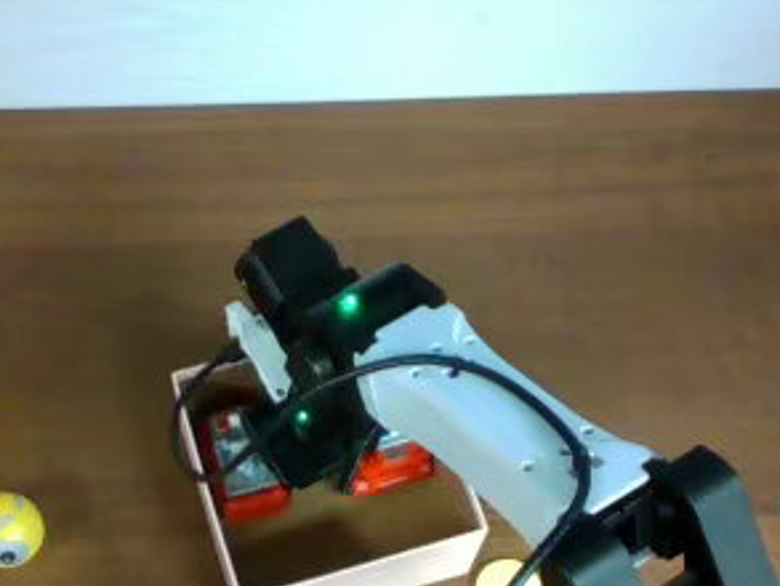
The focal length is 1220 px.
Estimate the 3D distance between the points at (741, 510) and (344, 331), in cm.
23.2
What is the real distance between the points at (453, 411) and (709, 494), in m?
0.13
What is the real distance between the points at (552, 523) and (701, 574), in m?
0.08
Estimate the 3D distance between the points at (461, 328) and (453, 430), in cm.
6.5
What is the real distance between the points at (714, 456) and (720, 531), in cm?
3.2
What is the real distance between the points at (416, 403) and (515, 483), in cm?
8.5
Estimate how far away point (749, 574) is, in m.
0.53
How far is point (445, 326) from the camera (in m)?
0.65
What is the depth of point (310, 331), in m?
0.70
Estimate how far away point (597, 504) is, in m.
0.53
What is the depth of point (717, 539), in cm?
52.6
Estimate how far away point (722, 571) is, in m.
0.53
